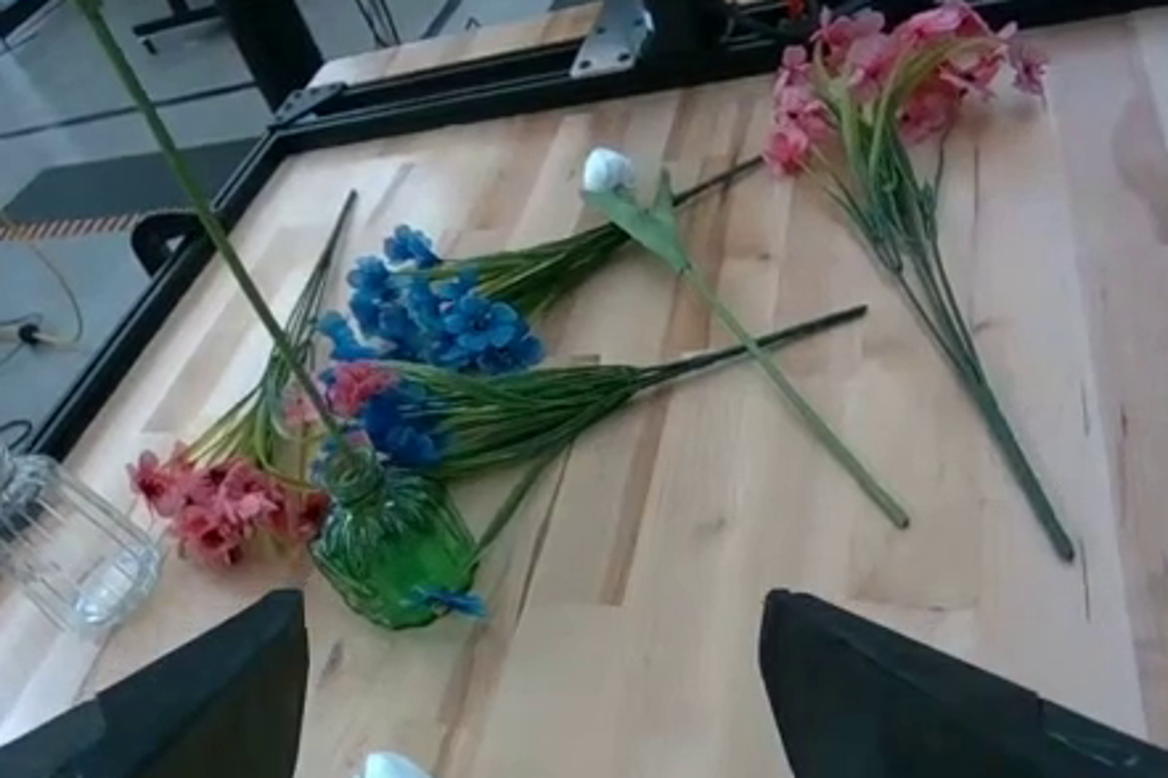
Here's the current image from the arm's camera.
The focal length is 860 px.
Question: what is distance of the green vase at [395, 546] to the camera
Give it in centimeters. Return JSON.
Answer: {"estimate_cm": 37.5}

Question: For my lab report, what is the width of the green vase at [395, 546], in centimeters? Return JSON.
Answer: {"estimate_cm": 7.0}

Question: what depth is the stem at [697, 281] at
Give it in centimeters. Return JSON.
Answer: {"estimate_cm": 47.4}

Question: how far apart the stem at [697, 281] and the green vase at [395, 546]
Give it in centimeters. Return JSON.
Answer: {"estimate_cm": 23.3}

